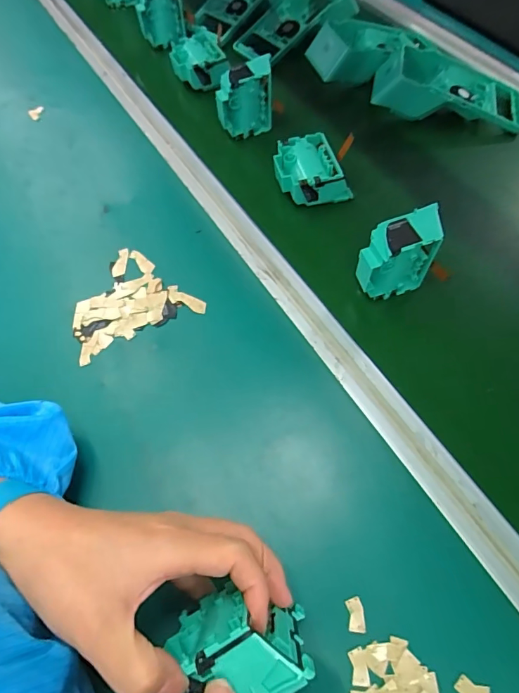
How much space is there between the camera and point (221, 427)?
380 millimetres

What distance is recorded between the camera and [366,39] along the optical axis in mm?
613

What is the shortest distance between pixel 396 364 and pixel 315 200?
20.0 centimetres

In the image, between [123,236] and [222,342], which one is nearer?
[222,342]

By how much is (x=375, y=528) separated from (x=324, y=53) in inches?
23.33

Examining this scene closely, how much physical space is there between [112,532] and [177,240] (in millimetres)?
326

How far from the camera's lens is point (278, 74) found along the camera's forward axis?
622mm

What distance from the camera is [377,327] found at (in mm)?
434

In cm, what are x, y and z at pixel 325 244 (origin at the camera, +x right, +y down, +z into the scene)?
(7.3, -11.3, 47.4)

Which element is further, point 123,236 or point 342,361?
point 123,236

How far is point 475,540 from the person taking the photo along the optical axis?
32.1 centimetres

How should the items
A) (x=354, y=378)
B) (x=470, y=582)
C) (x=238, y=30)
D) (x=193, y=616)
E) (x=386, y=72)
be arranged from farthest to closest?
(x=238, y=30)
(x=386, y=72)
(x=354, y=378)
(x=470, y=582)
(x=193, y=616)

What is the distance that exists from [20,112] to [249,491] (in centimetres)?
59.1

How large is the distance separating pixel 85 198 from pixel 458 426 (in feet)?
1.534

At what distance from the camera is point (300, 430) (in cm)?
37.4

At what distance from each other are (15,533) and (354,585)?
0.226m

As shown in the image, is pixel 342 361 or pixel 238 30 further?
pixel 238 30

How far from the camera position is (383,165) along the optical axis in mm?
529

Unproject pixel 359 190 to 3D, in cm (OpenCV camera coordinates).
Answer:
(11.7, -18.2, 49.9)

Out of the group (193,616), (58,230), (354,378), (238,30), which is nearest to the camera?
(193,616)

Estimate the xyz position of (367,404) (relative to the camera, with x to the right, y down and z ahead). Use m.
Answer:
(0.094, 0.050, 0.376)

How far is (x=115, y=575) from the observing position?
0.725ft

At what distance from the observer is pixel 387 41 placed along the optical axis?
617 millimetres
